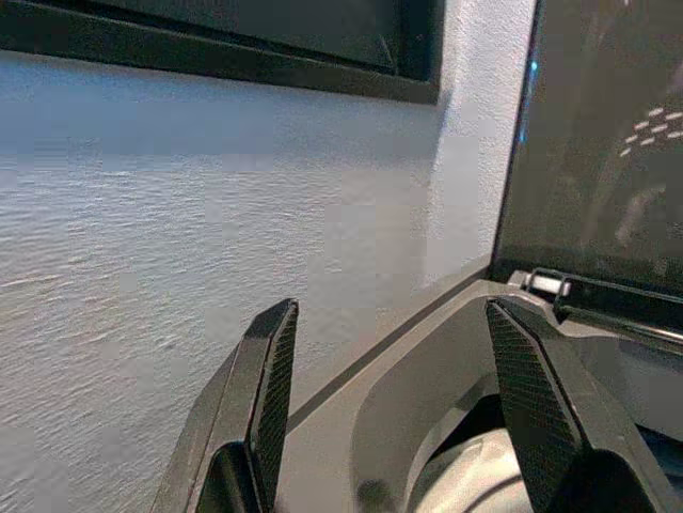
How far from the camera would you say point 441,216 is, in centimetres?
59.6 centimetres
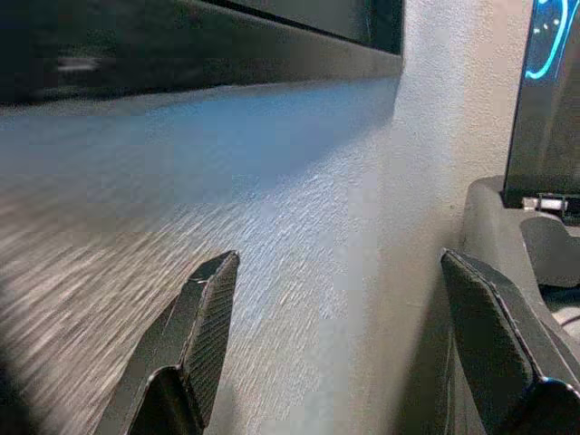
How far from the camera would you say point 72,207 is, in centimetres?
8.0 centimetres
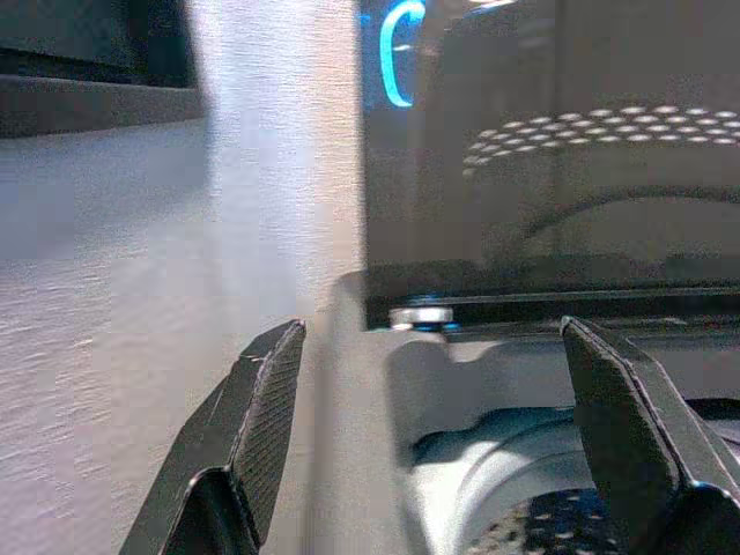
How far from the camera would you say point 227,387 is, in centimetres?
8.3 centimetres
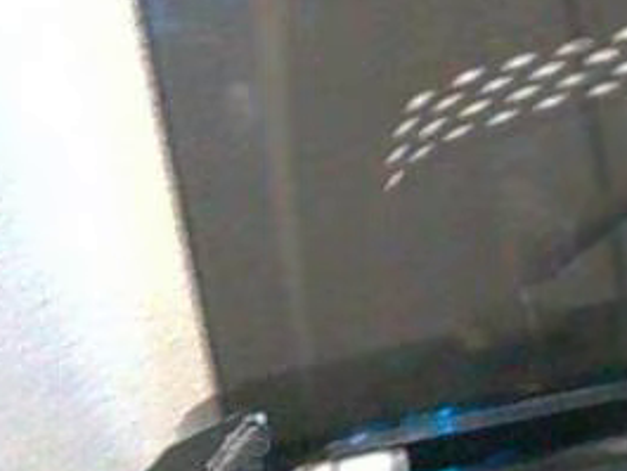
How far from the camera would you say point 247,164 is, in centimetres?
36.5 centimetres
